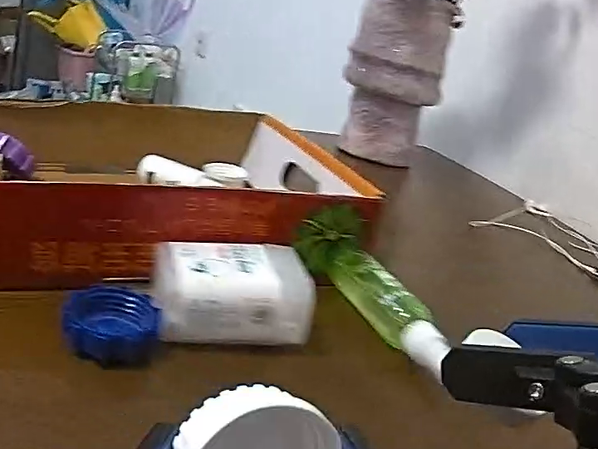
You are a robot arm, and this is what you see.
1. If a box is put right beside the white bottle located at (234, 293) on its left-hand side in the picture, is it horizontally closer to the green tube than the white bottle located at (234, 293) is?
no
2. Which side of the white bottle located at (234, 293), left or right, should a spoon go if it must sit between the white bottle located at (234, 293) and the green tube in the picture?
right
3. To reach the open red cardboard box located at (97, 248) from the image centre, should the gripper move towards or away from the image's left edge?
towards
4. Suppose the robot wants the open red cardboard box located at (97, 248) to leave its view as fast as possible. Should it rotate the camera left or right?
right
